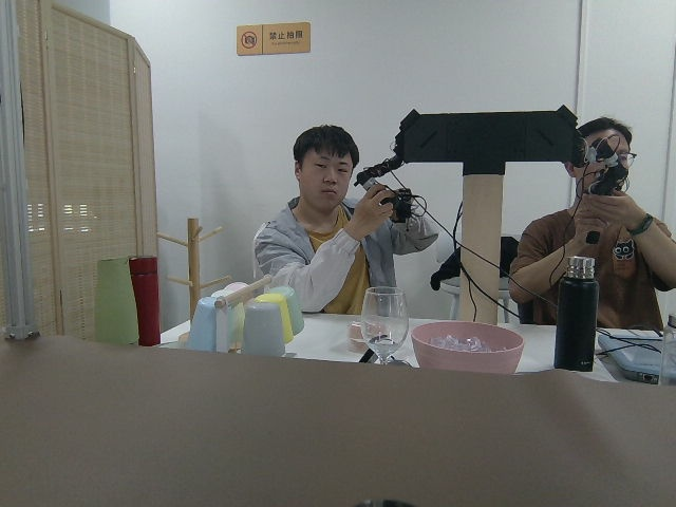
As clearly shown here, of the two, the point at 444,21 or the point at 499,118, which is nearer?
the point at 499,118

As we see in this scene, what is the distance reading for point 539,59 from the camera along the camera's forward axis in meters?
2.40

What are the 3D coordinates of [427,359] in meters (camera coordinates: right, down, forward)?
(0.147, 0.171, 0.814)

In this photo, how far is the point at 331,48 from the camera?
8.241 feet

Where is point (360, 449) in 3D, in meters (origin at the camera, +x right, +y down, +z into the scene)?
(0.021, 0.184, 0.469)

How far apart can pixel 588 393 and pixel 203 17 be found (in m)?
2.63

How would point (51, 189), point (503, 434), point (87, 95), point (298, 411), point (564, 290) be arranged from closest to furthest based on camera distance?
point (503, 434) < point (298, 411) < point (564, 290) < point (51, 189) < point (87, 95)

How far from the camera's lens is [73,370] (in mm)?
667

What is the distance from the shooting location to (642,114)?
2337mm

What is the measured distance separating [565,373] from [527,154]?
2.264 feet

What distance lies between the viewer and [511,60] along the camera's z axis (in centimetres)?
241.2

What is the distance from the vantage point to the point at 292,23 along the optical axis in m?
2.52

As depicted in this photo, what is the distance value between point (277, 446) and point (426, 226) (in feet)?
3.58

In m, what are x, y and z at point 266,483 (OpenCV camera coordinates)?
(-0.060, 0.191, 0.413)

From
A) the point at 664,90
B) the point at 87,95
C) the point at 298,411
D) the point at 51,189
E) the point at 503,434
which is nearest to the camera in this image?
the point at 503,434

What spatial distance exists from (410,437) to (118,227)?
5.374 ft

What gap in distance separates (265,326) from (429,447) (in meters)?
0.39

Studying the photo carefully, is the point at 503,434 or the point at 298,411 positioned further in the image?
the point at 298,411

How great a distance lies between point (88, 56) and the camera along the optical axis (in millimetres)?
1654

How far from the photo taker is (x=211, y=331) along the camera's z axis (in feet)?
2.63

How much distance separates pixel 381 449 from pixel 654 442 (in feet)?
0.89

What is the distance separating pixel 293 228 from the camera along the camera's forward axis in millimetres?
1458
